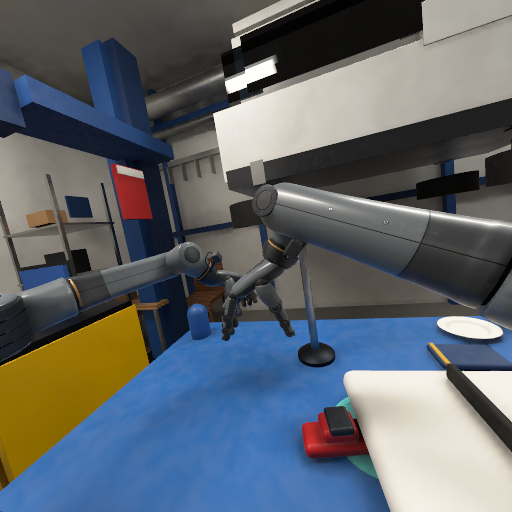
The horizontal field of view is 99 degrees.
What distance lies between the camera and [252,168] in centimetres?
162.8

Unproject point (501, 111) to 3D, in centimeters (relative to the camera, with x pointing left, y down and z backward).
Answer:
(-135.3, -79.6, -119.2)

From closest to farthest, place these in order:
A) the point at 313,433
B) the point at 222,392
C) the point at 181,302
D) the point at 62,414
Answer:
the point at 313,433 < the point at 222,392 < the point at 62,414 < the point at 181,302

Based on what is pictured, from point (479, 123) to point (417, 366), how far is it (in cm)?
147.7

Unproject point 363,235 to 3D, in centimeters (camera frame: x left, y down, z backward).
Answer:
(-10.3, -2.0, -20.7)

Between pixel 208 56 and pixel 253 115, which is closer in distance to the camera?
pixel 253 115

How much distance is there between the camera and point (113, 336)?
1059 millimetres

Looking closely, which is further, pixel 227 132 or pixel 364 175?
pixel 364 175

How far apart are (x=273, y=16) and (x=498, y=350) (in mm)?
2157

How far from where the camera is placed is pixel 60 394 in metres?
0.833

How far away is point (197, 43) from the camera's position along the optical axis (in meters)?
2.522

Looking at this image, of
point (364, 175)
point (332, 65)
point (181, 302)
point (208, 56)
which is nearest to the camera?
point (332, 65)

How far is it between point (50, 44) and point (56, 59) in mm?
206

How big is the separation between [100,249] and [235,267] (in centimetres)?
197.6

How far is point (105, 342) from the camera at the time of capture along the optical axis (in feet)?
3.342

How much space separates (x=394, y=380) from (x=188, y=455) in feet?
1.532

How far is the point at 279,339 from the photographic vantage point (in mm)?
856

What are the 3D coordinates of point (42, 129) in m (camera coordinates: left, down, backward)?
(1.344, -0.796, -1.362)

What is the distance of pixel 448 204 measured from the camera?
2.362m

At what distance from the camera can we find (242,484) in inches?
15.21

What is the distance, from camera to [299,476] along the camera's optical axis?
1.261ft

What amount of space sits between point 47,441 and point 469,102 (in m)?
2.540

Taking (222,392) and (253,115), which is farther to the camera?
(253,115)
